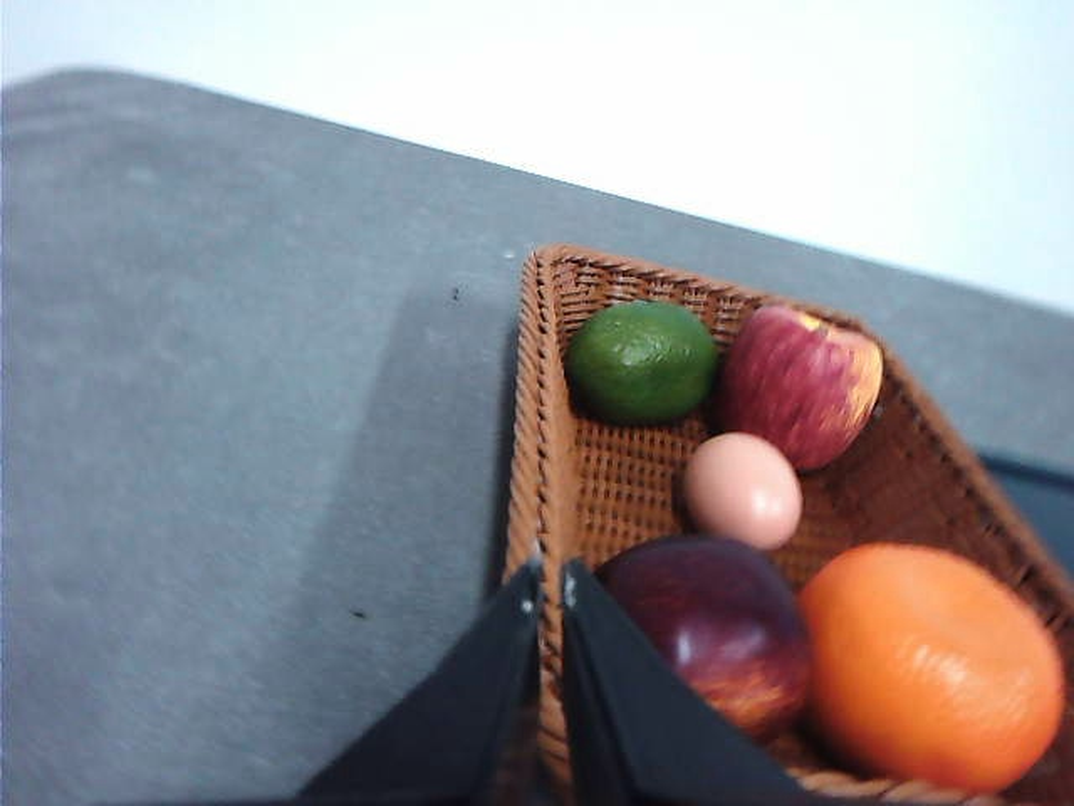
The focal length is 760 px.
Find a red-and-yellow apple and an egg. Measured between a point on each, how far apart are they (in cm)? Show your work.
Red-and-yellow apple: pixel (799, 385), depth ~ 33.7 cm
Egg: pixel (740, 486), depth ~ 29.3 cm
Offset in the image plane ~ 5.4 cm
Depth offset = 33.7 - 29.3 = 4.4 cm
Distance = sqrt(offset in the image plane**2 + depth offset**2) = sqrt(5.4**2 + 4.4**2) = 7.0 cm
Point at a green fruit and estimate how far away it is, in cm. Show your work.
Location: (643, 356)
Edge pixels: (641, 301), (641, 423)
Apparent size = 423 - 301 = 122 px
Physical size ~ 5.7 cm
Depth = focal length * physical size / apparent size = 760 * 5.7 / 122 = 35.5 cm
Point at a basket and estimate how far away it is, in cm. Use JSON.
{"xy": [594, 482], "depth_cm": 32.7}
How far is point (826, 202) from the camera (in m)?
0.733
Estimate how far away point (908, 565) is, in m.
0.240
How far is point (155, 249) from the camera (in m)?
0.415
